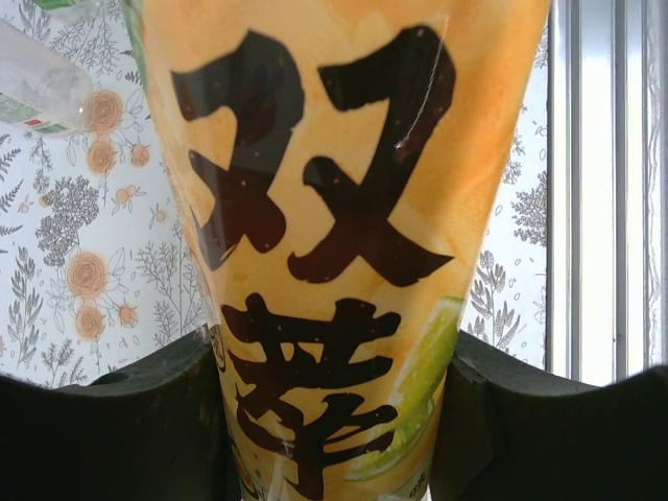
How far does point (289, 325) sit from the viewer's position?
0.066 meters

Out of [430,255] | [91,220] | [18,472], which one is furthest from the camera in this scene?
[91,220]

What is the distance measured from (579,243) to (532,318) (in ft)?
0.207

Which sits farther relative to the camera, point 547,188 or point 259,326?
point 547,188

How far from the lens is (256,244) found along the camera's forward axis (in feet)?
0.197

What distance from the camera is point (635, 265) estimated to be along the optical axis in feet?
0.929

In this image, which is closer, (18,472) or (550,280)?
(18,472)

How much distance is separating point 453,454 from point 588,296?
0.836ft

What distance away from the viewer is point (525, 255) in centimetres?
29.6

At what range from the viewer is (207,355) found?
0.088 m

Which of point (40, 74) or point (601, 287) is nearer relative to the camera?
point (601, 287)

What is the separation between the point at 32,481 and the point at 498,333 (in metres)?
0.299

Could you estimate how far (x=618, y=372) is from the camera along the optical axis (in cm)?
28.3

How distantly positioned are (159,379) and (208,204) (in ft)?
0.116

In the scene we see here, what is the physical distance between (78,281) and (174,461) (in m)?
0.353

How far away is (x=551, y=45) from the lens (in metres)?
0.299

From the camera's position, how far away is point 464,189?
2.33 inches

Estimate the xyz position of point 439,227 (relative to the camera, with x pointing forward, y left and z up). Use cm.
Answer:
(6.1, -1.6, 0.4)

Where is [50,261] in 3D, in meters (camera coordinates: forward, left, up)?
(0.368, 0.254, -0.009)

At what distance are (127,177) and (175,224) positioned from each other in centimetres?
6.4

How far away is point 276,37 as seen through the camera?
0.046 metres

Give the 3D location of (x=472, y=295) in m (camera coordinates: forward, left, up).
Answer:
(0.301, -0.105, -0.033)

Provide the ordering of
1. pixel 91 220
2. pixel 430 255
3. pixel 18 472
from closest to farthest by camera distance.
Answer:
pixel 18 472
pixel 430 255
pixel 91 220
